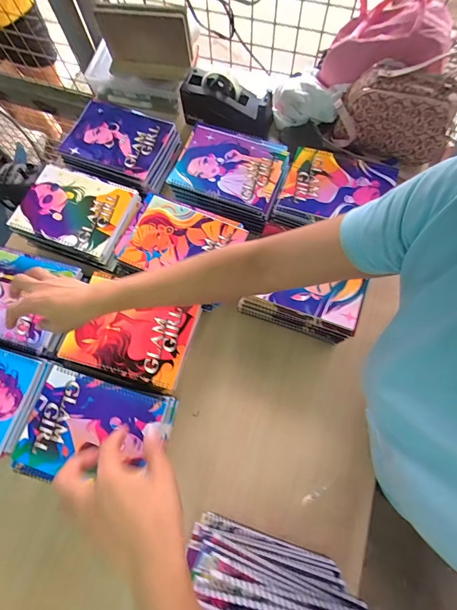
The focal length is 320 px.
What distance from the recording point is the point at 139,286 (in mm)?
398

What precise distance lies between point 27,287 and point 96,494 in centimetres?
29.4

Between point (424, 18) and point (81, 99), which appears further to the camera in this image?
point (81, 99)

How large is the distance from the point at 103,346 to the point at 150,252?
0.615ft

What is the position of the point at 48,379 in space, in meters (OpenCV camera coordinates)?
(-0.292, 0.121, 0.521)

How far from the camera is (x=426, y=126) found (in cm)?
66.3

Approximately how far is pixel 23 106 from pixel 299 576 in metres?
1.728

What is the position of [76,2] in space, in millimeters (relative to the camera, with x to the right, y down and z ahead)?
(-382, -761, 807)

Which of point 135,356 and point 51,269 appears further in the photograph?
point 51,269

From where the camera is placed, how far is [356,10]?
0.709 metres

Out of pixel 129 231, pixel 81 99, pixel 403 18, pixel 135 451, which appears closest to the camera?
pixel 135 451

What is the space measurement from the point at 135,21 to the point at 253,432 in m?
0.942

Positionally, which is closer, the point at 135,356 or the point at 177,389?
the point at 135,356

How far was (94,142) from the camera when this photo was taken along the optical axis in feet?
2.237

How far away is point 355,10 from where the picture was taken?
70.9 centimetres

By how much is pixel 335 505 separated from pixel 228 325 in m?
0.349

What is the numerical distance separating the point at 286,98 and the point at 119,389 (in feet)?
2.460

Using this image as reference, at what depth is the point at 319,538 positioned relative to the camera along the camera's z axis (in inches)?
20.02

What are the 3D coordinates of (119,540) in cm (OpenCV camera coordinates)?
(-8.2, 17.8, 24.3)

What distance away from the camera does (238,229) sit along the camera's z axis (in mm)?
599

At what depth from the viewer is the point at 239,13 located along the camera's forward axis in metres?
0.775

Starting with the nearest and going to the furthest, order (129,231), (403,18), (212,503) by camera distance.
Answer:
(212,503) → (129,231) → (403,18)

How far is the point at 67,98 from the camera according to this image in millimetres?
1161
